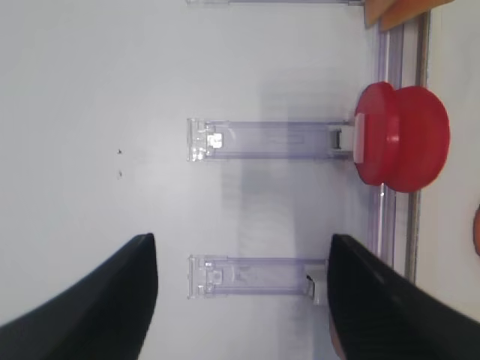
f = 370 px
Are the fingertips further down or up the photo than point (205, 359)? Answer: up
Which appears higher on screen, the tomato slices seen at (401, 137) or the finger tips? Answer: the tomato slices seen at (401, 137)
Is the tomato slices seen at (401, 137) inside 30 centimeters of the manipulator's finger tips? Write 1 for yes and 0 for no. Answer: 1
